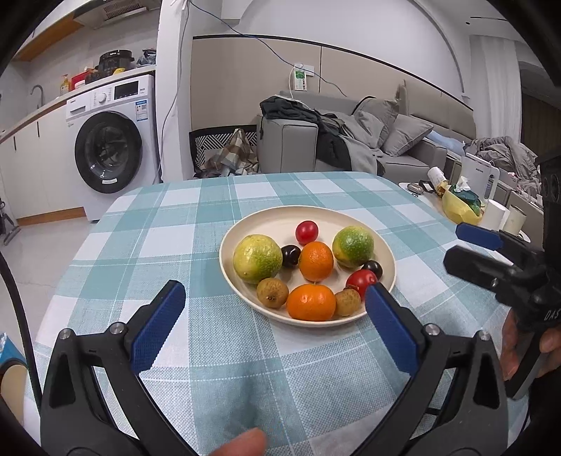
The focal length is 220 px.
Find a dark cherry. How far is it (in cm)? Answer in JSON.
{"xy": [290, 256], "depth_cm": 22.5}
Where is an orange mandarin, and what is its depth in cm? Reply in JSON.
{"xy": [316, 261], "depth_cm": 20.1}
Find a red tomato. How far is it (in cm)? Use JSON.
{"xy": [307, 232], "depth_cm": 25.9}
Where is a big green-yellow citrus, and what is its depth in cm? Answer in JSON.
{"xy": [258, 259], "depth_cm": 18.7}
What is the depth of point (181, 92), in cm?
99.2
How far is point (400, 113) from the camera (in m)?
1.660
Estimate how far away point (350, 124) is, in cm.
121.3
